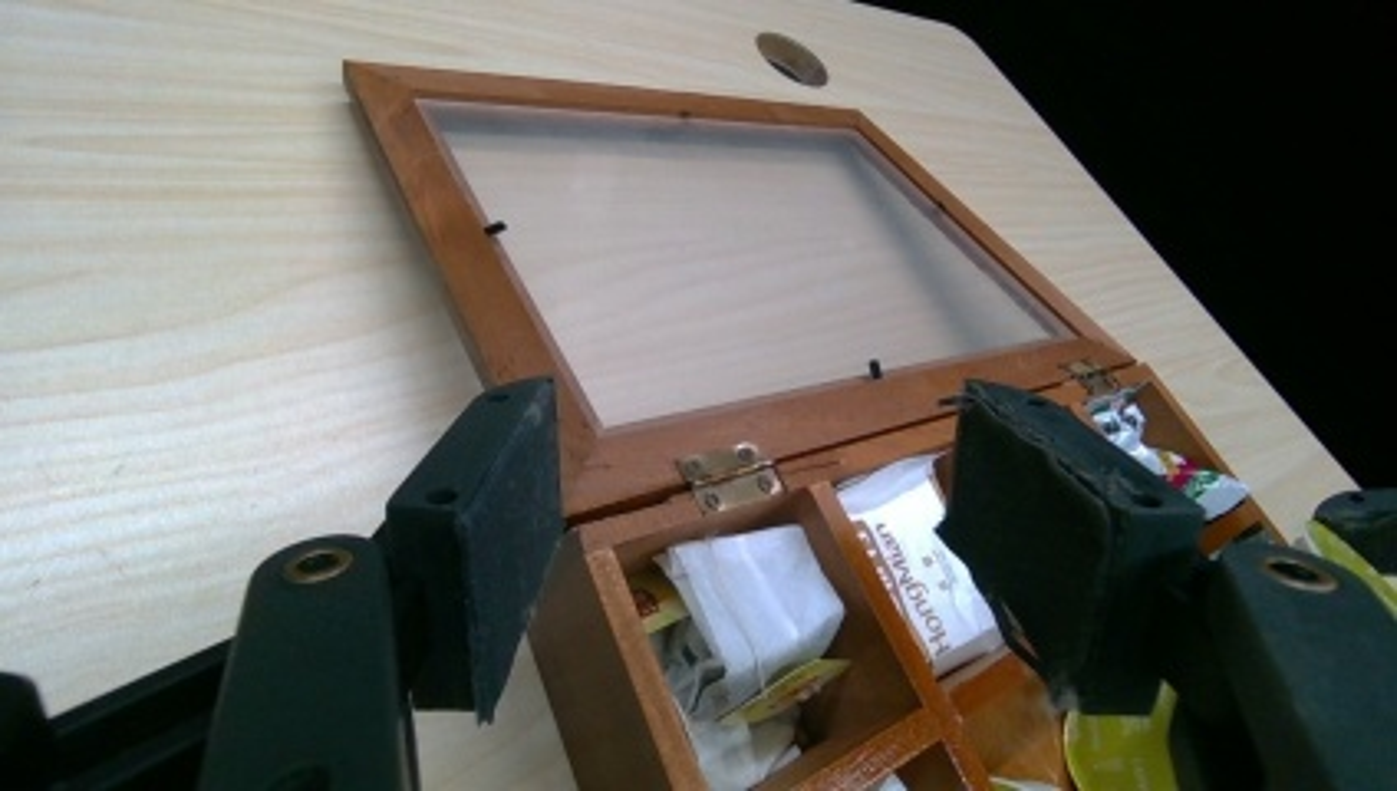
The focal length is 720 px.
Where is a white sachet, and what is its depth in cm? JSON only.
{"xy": [759, 594], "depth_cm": 16.3}
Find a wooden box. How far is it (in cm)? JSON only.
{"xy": [706, 255], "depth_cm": 29.0}
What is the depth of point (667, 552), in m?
0.161
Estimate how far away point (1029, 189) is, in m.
0.469
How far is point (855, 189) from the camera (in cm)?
35.5
